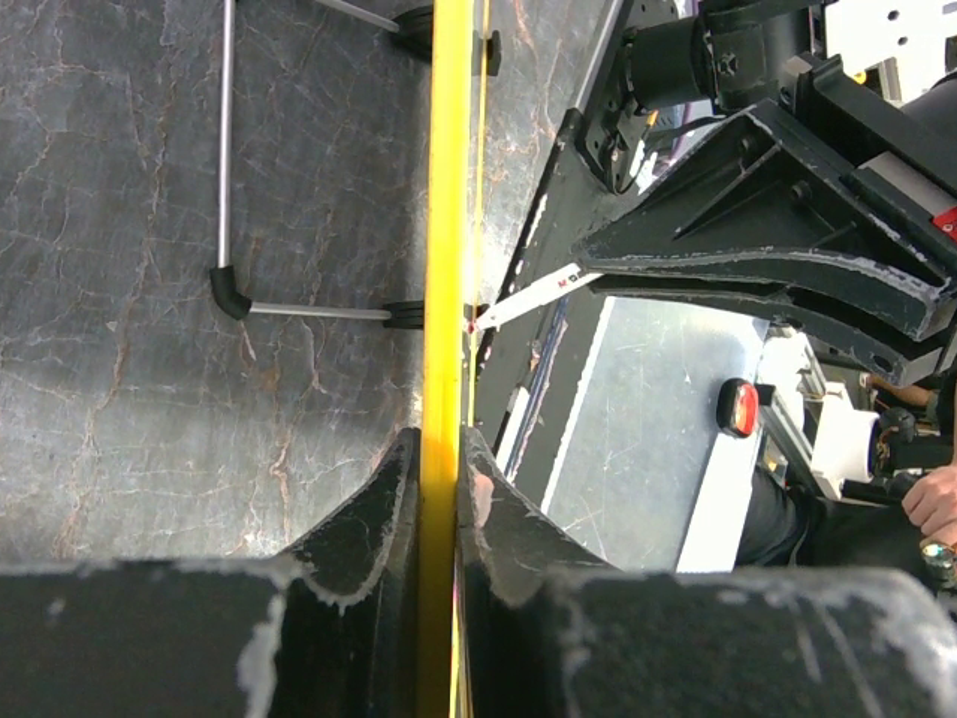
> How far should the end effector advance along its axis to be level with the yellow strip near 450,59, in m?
0.018 m along the approach axis.
